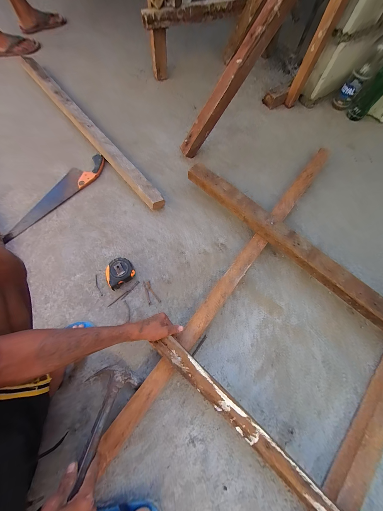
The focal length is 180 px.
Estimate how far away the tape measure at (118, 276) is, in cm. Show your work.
Endpoints: (106, 281), (131, 263)
Physical size ~ 9.8 cm
Size in the image = sqrt((131 - 106)**2 + (281 - 263)**2) = 31 px
Depth = focal length * physical size / size in the image = 180 * 9.8 / 31 = 56.9 cm
